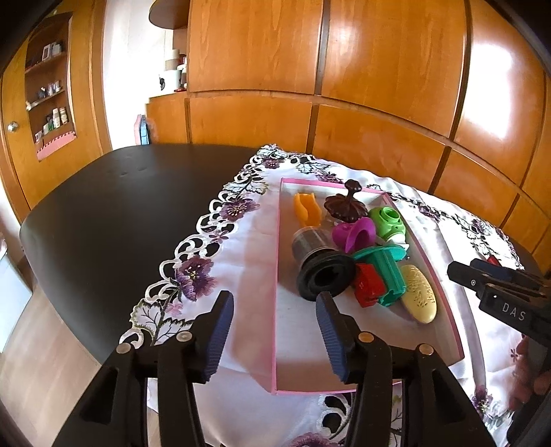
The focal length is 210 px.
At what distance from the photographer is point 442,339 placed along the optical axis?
0.512 ft

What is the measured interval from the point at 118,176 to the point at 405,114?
740 millimetres

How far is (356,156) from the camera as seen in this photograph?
1.654 ft

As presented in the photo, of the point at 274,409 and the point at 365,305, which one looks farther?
the point at 365,305

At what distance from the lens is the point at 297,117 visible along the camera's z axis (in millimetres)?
484

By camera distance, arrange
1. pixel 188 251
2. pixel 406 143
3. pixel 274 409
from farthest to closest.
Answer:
1. pixel 406 143
2. pixel 188 251
3. pixel 274 409

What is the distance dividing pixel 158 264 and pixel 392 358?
0.247 m

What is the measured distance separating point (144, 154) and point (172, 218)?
40.5 cm

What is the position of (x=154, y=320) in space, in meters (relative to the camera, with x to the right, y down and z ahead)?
(-0.116, 0.078, 0.171)

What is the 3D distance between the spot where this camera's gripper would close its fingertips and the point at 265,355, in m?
0.070

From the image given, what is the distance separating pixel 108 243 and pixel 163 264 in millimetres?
121

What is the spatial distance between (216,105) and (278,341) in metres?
0.606

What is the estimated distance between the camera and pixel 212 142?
0.587 m

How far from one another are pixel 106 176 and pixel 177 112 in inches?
12.04

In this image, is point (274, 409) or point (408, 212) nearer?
point (274, 409)

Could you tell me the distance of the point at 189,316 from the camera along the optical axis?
0.182 meters

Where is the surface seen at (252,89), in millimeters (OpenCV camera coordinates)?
(-56, -399, 454)

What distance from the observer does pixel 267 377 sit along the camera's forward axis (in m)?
0.146

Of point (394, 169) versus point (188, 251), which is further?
point (394, 169)

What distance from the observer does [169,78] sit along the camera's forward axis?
1.731 ft

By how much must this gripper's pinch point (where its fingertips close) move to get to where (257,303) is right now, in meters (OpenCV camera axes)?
(-0.016, 0.027, 0.068)

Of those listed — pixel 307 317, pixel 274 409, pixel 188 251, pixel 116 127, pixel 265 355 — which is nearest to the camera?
pixel 274 409

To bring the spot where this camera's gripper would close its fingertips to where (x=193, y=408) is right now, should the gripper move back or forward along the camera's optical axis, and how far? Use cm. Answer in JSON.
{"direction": "back", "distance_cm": 8.6}

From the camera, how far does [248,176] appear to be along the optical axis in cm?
39.2

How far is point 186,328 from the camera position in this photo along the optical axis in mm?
171

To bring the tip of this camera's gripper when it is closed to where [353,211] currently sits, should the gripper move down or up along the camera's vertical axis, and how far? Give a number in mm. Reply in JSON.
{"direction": "up", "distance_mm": 73}

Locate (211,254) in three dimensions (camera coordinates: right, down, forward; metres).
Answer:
(-0.074, 0.017, 0.243)
